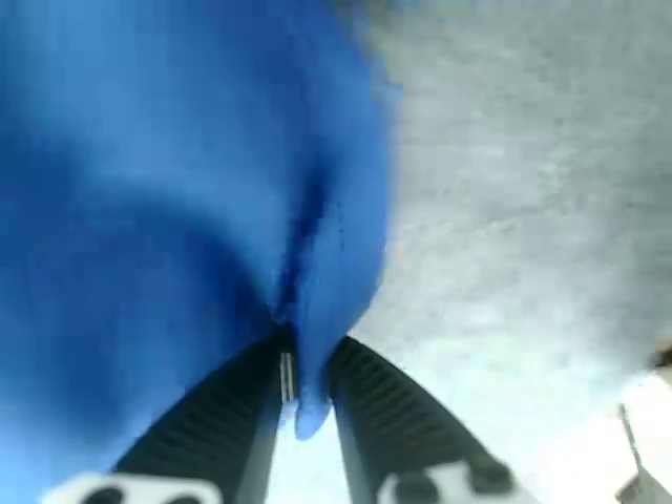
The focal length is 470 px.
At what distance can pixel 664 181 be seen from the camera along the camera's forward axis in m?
0.126

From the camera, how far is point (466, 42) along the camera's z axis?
0.105 metres

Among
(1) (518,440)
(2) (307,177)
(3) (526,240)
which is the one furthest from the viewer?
(1) (518,440)

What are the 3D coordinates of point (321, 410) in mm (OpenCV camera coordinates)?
(-3, 42, 128)

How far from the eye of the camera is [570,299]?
0.442 ft

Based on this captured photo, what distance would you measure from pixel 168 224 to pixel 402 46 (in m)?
0.064

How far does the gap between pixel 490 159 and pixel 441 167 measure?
0.013m

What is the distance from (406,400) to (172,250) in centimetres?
6.1

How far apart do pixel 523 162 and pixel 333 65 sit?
54mm

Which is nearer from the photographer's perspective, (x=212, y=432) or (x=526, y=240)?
(x=212, y=432)

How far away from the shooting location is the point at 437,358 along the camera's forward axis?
13.7cm

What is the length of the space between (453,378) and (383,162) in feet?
0.230

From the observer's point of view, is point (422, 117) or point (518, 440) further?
point (518, 440)

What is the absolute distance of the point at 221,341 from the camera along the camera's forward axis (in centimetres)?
11.6

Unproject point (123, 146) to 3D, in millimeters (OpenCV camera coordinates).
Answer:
(-44, -22, 98)

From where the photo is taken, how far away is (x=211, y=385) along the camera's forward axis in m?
0.103

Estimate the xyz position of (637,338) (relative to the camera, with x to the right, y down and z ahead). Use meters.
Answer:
(0.091, 0.026, 0.142)

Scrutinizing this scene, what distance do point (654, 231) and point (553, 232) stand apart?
0.096 feet

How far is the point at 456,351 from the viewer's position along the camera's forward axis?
0.450 feet

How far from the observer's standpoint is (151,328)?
111mm

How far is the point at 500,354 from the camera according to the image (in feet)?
0.456

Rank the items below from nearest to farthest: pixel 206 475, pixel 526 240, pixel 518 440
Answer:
pixel 206 475 < pixel 526 240 < pixel 518 440
